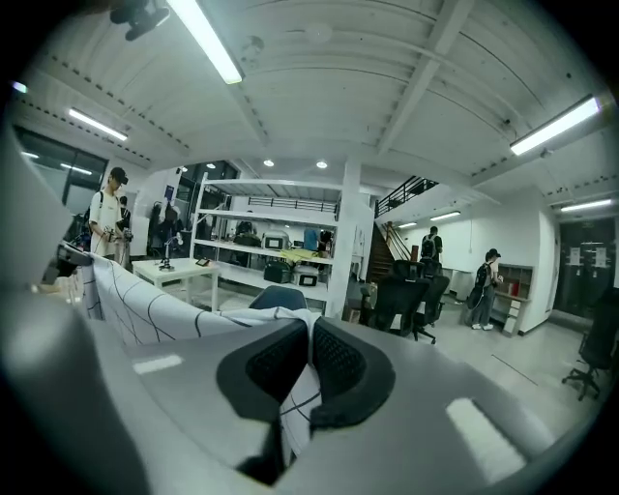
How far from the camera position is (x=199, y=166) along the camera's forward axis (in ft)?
15.211

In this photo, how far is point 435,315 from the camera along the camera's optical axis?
55.78 inches

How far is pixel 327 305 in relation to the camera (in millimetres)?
1554

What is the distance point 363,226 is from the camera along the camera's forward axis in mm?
3832

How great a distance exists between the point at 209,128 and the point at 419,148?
3345 millimetres

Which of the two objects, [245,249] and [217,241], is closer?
[245,249]

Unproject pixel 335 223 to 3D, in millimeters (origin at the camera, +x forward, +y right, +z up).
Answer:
(1558, 251, 238)

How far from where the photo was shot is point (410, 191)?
438.4 centimetres

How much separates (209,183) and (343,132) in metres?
2.025

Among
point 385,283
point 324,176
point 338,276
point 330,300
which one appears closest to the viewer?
point 385,283

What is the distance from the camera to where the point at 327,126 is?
5.576 ft

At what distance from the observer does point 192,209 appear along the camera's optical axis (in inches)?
184.02

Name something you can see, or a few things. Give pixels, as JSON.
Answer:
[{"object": "tablecloth", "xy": [145, 305]}]

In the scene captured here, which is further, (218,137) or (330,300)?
(218,137)

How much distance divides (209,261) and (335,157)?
226.1 centimetres

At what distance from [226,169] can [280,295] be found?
7896 millimetres

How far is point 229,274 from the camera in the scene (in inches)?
67.53

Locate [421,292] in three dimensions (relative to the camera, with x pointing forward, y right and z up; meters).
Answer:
(1.095, 0.976, -0.419)
